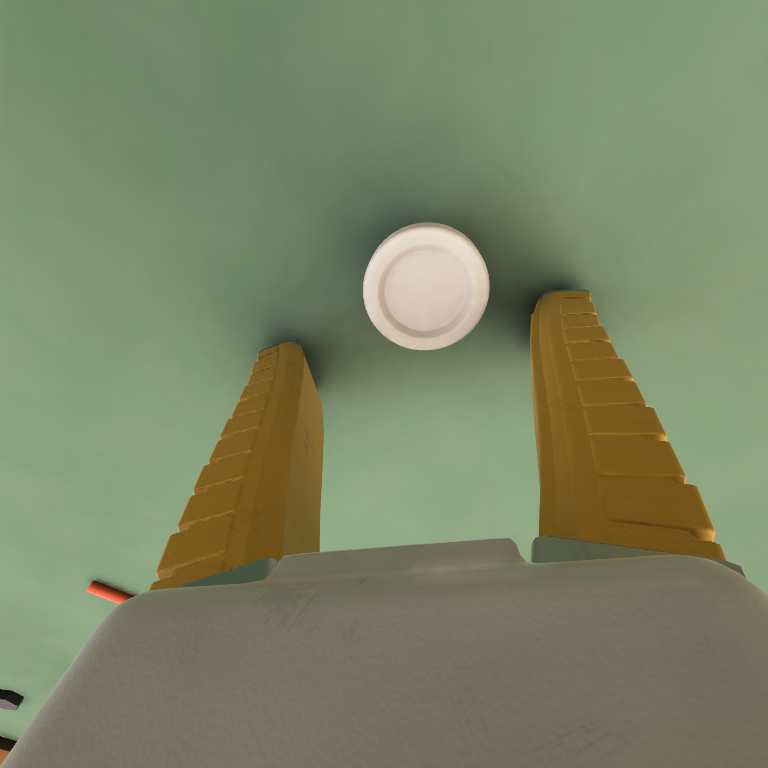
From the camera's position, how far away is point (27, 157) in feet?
0.47

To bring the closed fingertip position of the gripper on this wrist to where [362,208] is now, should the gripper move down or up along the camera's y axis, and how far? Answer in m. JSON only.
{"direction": "up", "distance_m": 0.050}

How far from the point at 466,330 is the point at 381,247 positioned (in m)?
0.04

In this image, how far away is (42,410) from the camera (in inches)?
8.13

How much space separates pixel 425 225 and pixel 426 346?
0.04 metres

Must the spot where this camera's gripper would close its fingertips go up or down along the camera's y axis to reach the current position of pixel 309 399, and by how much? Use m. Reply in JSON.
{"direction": "down", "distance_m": 0.021}

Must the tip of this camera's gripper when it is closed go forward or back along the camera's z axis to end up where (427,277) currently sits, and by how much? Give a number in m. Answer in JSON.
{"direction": "back", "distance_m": 0.045}

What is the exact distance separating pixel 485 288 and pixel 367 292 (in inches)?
1.46

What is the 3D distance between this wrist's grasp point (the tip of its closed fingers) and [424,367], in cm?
1.2

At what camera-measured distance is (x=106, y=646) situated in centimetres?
4.9

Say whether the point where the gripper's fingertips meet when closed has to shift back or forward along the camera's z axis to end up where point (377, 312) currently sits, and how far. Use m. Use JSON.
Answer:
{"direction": "back", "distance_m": 0.040}

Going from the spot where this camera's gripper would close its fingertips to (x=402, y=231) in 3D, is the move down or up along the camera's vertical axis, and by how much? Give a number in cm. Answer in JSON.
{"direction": "up", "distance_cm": 3.0}

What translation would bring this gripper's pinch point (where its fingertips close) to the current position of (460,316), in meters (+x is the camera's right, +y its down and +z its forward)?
(0.010, -0.007, -0.040)

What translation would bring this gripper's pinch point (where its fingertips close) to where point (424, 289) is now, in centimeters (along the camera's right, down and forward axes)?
(-0.2, -1.5, -4.3)

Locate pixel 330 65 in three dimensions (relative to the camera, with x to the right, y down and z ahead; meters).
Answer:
(-0.017, -0.102, 0.123)

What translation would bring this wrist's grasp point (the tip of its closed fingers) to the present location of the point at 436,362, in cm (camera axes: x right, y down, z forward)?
(0.9, 0.5, 0.6)

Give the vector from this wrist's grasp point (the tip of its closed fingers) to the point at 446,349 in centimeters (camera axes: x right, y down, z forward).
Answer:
(1.3, 0.0, 0.3)

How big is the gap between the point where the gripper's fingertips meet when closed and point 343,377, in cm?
3.9

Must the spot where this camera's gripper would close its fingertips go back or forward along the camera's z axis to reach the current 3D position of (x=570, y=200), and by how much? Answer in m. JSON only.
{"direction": "back", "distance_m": 0.030}

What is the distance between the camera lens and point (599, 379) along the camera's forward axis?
9.3 cm
